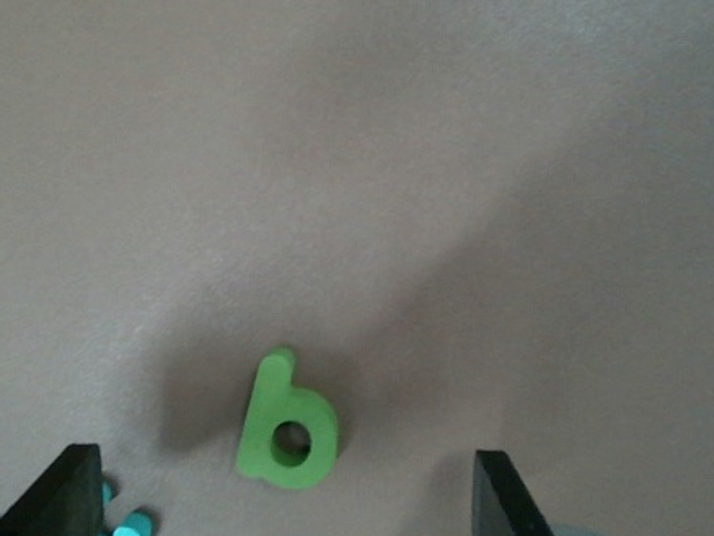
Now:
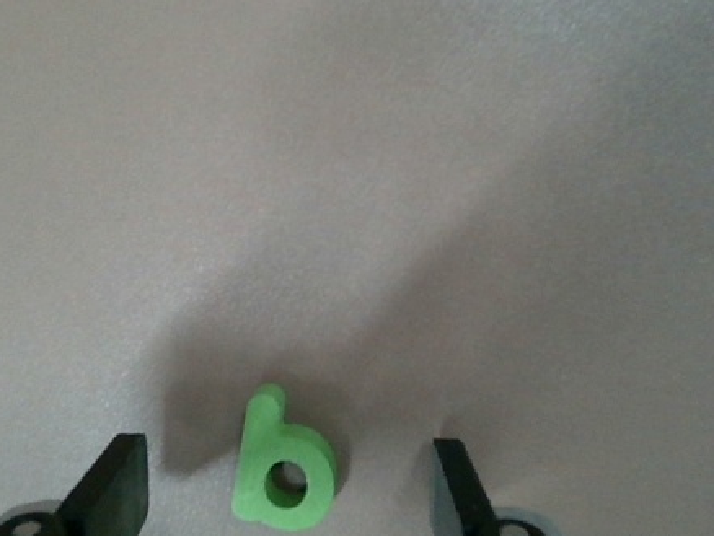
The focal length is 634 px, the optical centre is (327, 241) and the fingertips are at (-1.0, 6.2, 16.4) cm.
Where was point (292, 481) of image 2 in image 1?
[296, 441]
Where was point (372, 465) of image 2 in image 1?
[377, 431]
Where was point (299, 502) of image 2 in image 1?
[301, 462]
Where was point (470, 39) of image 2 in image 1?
[500, 33]
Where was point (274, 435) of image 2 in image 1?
[282, 397]
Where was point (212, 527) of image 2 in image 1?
[213, 481]
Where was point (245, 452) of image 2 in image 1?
[253, 410]
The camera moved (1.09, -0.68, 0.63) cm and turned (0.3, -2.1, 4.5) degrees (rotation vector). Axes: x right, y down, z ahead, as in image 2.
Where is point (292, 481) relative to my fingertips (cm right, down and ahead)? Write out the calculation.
Match in image 1: (296, 441)
Lens distortion: small
Corrected for the turn = (296, 441) rotated by (-0.3, 2.1, -4.5) degrees = (335, 445)
Parallax in x = 335 - 292 = 43 px
Pixels from centre = 335 - 327 = 8 px
Depth = (focal length * move right - pixels from centre * move ahead) / parallax = (634 * 1.09 - 8 * 0.63) / 43 = (691.06 - 5.04) / 43 = 686.02 / 43 = 16.0 cm
Right of the camera = (x - centre x) * depth / focal length = (292 - 327) * 16.0 / 634 = -0.9 cm
Down from the camera = (y - centre y) * depth / focal length = (481 - 241) * 16.0 / 634 = 6.1 cm
Offset = (right, down, depth) - fingertips = (-0.9, 6.1, 16.0) - (-1.0, 6.2, 16.4) = (0.1, -0.1, -0.4) cm
Would closing now pinch that exact spot? yes
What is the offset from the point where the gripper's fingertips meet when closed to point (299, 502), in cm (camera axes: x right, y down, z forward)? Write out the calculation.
Match in image 1: (301, 462)
Lens distortion: small
Corrected for the turn = (301, 462) rotated by (-0.3, 2.1, -4.5) degrees = (342, 466)
Parallax in x = 342 - 299 = 43 px
Pixels from centre = 342 - 327 = 15 px
Depth = (focal length * move right - pixels from centre * move ahead) / parallax = (634 * 1.09 - 15 * 0.63) / 43 = (691.06 - 9.45) / 43 = 681.61 / 43 = 15.9 cm
Right of the camera = (x - centre x) * depth / focal length = (299 - 327) * 15.9 / 634 = -0.7 cm
Down from the camera = (y - centre y) * depth / focal length = (502 - 241) * 15.9 / 634 = 6.5 cm
Offset = (right, down, depth) - fingertips = (-0.7, 6.5, 15.9) - (-1.0, 6.2, 16.4) = (0.3, 0.3, -0.5) cm
Would closing now pinch that exact spot? yes
